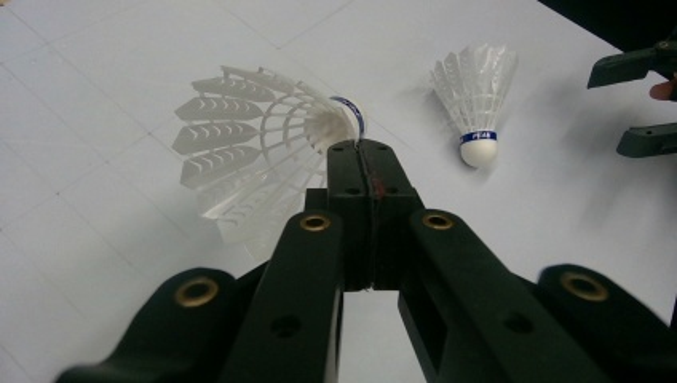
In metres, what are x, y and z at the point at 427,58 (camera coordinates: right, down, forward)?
(0.078, -0.119, 0.308)

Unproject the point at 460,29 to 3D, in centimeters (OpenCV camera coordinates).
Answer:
(11.9, -15.9, 33.7)

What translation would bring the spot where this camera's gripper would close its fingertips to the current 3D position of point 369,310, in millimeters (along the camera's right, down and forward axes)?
(13, 73, 91)

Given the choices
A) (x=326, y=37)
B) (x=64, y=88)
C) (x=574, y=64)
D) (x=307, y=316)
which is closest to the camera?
(x=307, y=316)

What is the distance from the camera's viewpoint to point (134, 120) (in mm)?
224

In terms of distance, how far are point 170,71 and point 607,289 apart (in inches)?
10.71

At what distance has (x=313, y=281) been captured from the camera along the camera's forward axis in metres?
0.062

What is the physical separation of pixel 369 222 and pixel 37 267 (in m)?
0.187

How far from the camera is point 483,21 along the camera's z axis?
13.78 inches

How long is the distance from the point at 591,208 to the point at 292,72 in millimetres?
254

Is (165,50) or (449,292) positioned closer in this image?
(449,292)

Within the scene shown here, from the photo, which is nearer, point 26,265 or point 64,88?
point 26,265

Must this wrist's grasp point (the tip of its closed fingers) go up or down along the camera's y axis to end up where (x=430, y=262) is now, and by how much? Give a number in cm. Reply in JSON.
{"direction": "down", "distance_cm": 1.9}

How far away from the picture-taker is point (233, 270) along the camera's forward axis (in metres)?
0.194

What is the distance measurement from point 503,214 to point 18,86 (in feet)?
1.094

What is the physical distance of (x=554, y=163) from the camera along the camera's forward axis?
0.279 meters

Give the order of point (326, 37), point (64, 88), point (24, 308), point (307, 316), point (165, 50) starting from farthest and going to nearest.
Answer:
1. point (326, 37)
2. point (165, 50)
3. point (64, 88)
4. point (24, 308)
5. point (307, 316)

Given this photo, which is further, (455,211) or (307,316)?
(455,211)

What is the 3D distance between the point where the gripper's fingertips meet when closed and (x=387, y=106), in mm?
180

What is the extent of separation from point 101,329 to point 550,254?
0.900 feet

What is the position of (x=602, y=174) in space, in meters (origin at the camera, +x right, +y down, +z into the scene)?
(0.218, -0.014, 0.284)

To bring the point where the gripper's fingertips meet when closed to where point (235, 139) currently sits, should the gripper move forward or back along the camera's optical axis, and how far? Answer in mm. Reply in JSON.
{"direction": "forward", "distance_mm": 60}

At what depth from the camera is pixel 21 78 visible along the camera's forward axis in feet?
0.726

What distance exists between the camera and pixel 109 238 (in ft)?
0.620

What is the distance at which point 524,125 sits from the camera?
0.961ft

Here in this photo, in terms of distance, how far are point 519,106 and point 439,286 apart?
292mm

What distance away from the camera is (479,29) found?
0.343m
